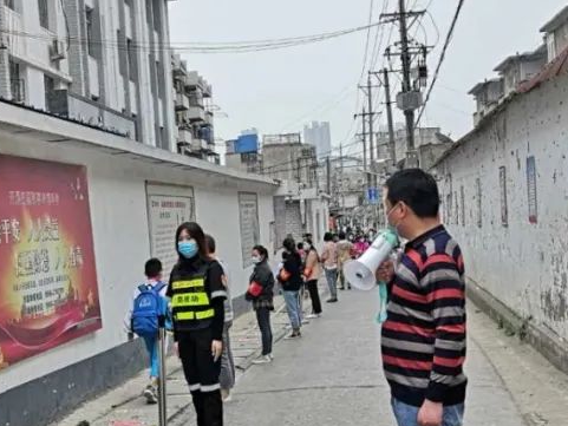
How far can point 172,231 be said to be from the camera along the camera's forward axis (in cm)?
1337

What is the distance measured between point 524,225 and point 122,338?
6.09 metres

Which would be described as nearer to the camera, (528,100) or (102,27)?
(528,100)

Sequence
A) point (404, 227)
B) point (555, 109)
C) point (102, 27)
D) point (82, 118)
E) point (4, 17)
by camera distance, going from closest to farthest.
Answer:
point (404, 227) < point (555, 109) < point (82, 118) < point (4, 17) < point (102, 27)

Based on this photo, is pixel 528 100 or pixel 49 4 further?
pixel 49 4

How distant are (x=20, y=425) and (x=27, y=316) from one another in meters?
0.98

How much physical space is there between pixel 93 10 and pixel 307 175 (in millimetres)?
32836

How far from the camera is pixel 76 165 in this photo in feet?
31.0

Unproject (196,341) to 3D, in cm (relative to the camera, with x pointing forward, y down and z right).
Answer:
(672, 101, -68)

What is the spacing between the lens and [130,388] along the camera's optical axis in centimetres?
1022

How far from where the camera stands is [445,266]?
11.9 feet

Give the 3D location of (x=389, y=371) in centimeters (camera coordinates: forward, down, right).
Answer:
(373, 69, 46)

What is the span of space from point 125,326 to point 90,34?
2119 cm

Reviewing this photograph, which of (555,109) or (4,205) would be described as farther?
(555,109)

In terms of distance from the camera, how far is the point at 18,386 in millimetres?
7559

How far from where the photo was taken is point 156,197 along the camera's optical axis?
1263 cm

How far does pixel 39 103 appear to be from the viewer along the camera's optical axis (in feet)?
83.5

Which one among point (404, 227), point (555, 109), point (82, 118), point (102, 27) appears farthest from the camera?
point (102, 27)

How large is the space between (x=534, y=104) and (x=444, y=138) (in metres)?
46.2

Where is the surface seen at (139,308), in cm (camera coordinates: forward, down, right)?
(783, 87, -130)

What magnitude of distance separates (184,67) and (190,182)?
160 ft

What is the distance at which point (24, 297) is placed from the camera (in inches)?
309

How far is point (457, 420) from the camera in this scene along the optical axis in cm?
357
